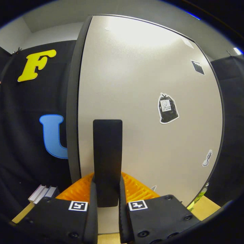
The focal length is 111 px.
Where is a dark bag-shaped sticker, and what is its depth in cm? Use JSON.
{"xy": [168, 108], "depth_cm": 15.6}
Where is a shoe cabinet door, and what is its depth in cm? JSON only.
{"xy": [146, 101], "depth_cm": 15.1}
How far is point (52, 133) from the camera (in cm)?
59.4
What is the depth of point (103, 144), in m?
0.11
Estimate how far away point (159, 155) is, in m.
0.16
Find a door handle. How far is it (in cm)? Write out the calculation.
Pixel: (107, 159)
Opposite edges: (93, 163), (121, 163)
Size in pixels = 121 - 93 = 28 px
Physical size ~ 2.9 cm
Depth = focal length * physical size / size in pixels = 111 * 2.9 / 28 = 11.5 cm
